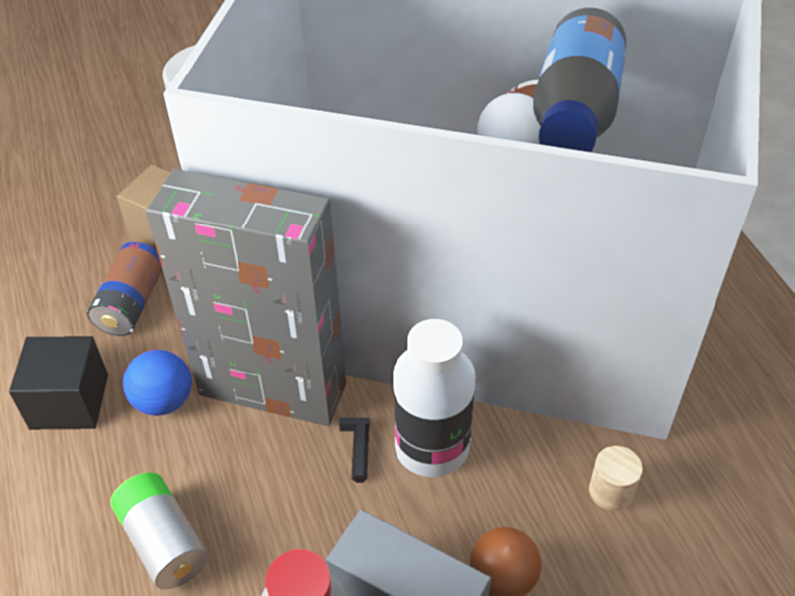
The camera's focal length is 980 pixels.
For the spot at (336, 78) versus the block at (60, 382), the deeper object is the spot at (336, 78).
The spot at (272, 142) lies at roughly 52cm from the camera.
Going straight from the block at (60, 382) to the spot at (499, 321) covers 27cm.
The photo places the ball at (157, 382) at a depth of 61cm.
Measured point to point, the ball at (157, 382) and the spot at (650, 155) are 38cm apart.
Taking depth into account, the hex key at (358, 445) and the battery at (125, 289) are 20cm apart.
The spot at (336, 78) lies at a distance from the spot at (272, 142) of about 22cm.
